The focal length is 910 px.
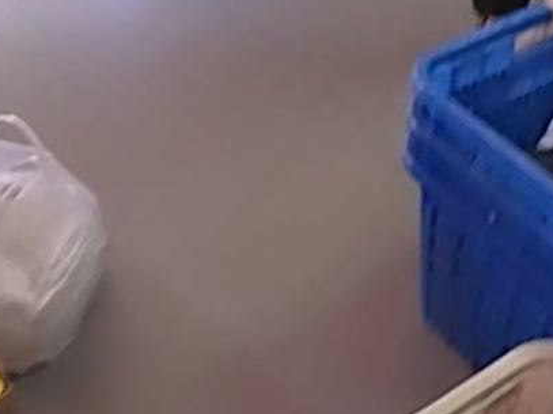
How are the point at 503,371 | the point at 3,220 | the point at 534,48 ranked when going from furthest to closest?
the point at 3,220
the point at 534,48
the point at 503,371

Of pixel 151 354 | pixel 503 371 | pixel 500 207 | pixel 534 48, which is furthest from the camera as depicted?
pixel 151 354

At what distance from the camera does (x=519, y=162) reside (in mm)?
1174

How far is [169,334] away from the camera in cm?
191.9

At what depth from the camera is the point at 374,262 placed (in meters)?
1.944

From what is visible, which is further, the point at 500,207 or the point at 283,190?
the point at 283,190

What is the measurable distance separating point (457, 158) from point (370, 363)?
809 millimetres

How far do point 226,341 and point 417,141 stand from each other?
0.759 meters

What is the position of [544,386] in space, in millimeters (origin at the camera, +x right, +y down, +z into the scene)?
(331, 223, 1140)

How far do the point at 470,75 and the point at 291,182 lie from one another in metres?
0.737

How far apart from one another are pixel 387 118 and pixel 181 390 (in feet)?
2.479

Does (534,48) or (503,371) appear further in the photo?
(534,48)

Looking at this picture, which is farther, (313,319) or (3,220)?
(313,319)

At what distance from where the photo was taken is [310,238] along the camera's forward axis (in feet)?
6.492

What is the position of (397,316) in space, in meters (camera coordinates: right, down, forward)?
(0.261, 0.239, 1.982)

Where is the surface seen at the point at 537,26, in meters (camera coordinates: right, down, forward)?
(0.397, -0.275, 1.442)

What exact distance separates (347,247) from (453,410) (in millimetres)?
895

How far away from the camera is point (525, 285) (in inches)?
51.51

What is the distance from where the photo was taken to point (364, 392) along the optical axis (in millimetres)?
2017

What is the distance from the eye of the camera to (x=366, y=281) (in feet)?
6.409

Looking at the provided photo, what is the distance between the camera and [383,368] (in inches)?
79.03

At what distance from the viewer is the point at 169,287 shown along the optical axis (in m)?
1.944

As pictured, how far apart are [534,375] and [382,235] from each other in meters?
0.829
